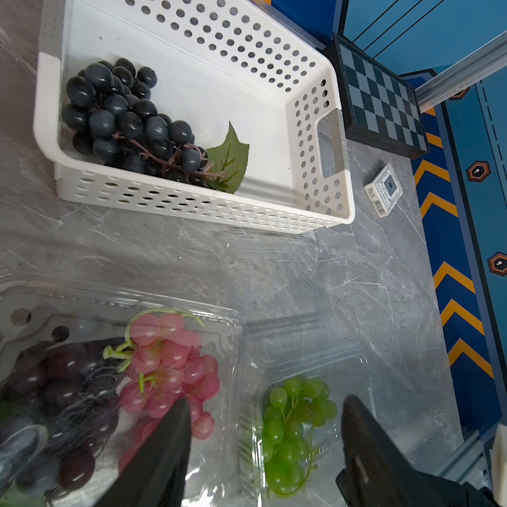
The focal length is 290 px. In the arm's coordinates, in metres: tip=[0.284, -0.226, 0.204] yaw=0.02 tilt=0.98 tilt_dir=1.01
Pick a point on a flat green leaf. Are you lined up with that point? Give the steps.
Flat green leaf: pixel (229, 156)
Where the gripper would land if lowered straight down: (145, 379)
Error right in the image ≈ 0.062 m
Error up in the image ≈ 0.188 m
Image right, in the arm's axes = (cos(yaw), sin(yaw)) = (cos(0.02), sin(0.02)) = (1.000, 0.020)
Image up, in the arm's axes = (-sin(yaw), cos(yaw)) = (-0.020, 1.000)
Move = error right × image right + error up × image up = 0.062 × (1.000, 0.020) + 0.188 × (-0.020, 1.000) = (0.058, 0.189) m
New position = tip + move = (0.284, -0.226) + (0.058, 0.189) = (0.342, -0.037) m
Length of the move = √(0.058² + 0.189²) = 0.198 m
Lined up (within 0.02 m)? 0.198 ≥ 0.02, so no
